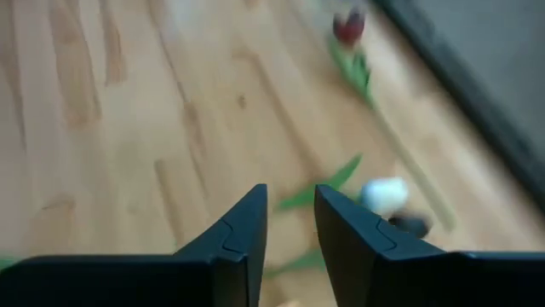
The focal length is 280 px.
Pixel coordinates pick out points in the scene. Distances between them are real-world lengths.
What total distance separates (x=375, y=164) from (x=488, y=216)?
0.466 ft

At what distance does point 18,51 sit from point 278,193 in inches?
15.69

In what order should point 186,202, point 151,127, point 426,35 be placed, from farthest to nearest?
point 426,35
point 151,127
point 186,202

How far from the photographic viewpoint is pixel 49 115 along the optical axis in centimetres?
33.7

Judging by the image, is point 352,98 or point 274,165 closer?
point 274,165

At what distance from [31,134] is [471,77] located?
602 millimetres

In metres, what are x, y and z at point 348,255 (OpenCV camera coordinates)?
(0.021, 0.028, 0.074)

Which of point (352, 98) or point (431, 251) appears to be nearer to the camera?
point (431, 251)

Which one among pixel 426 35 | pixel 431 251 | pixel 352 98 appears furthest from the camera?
pixel 426 35

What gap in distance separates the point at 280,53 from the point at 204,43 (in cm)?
11.1

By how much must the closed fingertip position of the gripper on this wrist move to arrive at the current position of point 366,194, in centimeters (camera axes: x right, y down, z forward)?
(9.3, 2.9, 19.1)

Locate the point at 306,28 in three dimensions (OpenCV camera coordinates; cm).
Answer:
(5.4, -18.8, 42.8)

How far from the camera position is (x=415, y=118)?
1.227ft

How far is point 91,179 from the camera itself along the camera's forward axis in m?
0.309

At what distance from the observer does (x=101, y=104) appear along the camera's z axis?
349 millimetres

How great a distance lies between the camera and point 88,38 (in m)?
0.390

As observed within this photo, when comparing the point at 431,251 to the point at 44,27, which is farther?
the point at 44,27

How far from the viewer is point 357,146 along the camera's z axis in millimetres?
351

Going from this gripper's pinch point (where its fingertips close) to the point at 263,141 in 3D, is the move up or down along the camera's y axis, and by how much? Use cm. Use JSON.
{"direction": "up", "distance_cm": 3.0}

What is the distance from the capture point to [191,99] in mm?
361

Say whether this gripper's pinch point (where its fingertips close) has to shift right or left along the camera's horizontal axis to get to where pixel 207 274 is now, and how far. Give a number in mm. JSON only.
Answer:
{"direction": "left", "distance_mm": 18}

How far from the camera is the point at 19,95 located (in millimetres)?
346

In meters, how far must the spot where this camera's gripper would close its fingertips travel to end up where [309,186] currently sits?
0.219

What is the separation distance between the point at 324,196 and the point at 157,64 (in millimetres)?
362

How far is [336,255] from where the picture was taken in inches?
3.26

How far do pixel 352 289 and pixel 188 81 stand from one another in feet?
1.156

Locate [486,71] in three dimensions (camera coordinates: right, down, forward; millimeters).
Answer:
(326, -120, 414)
